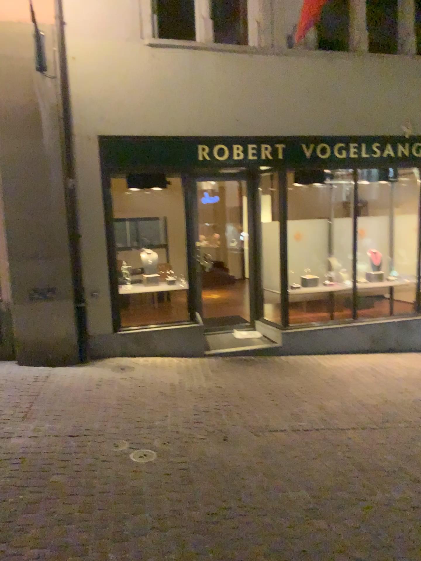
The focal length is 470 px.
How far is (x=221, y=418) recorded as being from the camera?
421 centimetres

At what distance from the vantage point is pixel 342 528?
2.67 m

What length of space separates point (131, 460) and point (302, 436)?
145cm

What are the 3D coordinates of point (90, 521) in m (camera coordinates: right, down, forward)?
(-0.67, 1.38, 2.60)

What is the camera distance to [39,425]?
12.7 feet

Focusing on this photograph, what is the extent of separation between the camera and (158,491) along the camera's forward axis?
2.96 metres

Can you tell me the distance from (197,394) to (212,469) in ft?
5.01

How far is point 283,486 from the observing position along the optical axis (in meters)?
3.09

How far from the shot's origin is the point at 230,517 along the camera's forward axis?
2719 millimetres

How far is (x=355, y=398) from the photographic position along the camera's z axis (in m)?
4.82

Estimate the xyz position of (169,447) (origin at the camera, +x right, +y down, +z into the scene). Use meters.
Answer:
(-0.31, 1.33, 3.60)

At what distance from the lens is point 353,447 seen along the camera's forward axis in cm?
373

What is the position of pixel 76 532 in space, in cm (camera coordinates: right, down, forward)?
(-71, 138, 250)

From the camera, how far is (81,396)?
14.9 feet
